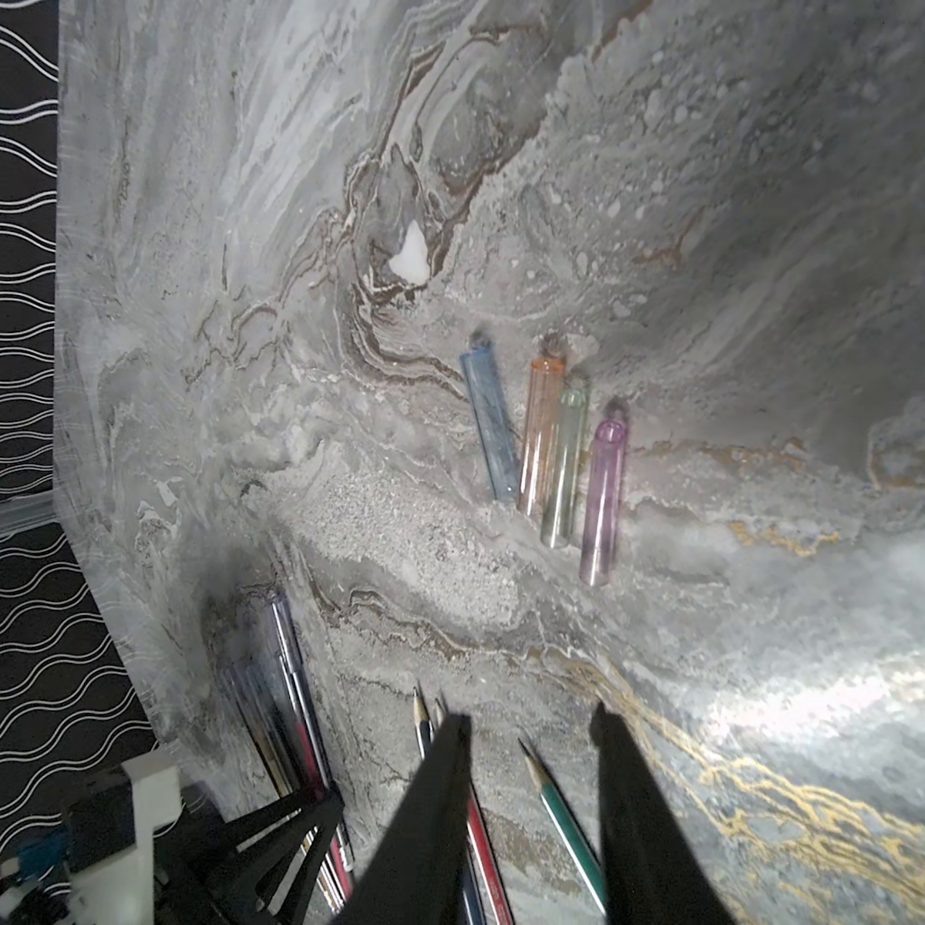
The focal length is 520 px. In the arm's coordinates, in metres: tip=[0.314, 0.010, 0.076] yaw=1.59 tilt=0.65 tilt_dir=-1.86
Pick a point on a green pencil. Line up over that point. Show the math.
Green pencil: at (566, 826)
Going straight down, the gripper lands at: (685, 585)
Offset right in the picture ≈ -0.040 m
Offset up in the picture ≈ -0.114 m
Picture right, in the arm's axes = (cos(yaw), sin(yaw)) = (cos(1.59), sin(1.59)) = (-0.019, 1.000)
Picture up, in the arm's axes = (-sin(yaw), cos(yaw)) = (-1.000, -0.019)
Move = offset right * picture right + offset up * picture up = -0.040 * (-0.019, 1.000) + (-0.114) * (-1.000, -0.019) = (0.115, -0.038) m
Goal = tip + move = (0.314, 0.010) + (0.115, -0.038) = (0.429, -0.028) m
Length of the move = sqrt(0.115^2 + (-0.038)^2) = 0.121 m
Lined up to begin with (within 0.02 m)? 0.121 >= 0.02, so no
